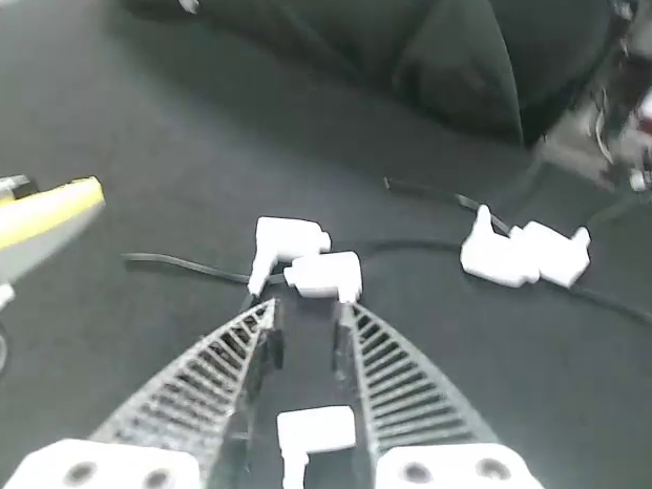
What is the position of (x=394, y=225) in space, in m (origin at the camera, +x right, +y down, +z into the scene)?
(0.056, -0.016, 0.394)

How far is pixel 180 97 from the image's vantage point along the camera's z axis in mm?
469

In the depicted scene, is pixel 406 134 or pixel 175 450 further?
pixel 406 134

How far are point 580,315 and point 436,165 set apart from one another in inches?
6.63

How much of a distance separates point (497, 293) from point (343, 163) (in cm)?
17.1

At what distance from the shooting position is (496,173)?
427mm

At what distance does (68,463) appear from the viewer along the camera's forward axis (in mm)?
72

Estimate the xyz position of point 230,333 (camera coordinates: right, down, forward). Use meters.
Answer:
(-0.022, 0.021, 0.111)

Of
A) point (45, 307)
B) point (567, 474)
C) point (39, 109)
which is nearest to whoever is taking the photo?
point (567, 474)

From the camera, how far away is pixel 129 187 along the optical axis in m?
0.408

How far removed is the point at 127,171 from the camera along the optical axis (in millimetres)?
417

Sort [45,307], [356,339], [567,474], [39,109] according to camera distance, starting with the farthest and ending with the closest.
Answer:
[39,109] → [45,307] → [567,474] → [356,339]

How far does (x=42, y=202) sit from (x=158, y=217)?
191mm

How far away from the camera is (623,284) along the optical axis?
37.2 centimetres

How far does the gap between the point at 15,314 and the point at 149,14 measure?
37.2 cm

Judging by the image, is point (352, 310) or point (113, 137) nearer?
point (352, 310)

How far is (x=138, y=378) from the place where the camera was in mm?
322

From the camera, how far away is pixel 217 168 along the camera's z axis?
0.422 meters

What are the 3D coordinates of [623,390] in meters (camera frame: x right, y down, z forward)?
(0.201, 0.099, 0.328)

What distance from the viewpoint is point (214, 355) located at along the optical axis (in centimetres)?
10.2

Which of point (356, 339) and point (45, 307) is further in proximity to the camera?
point (45, 307)

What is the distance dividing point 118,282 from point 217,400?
301 mm

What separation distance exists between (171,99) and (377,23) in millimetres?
211
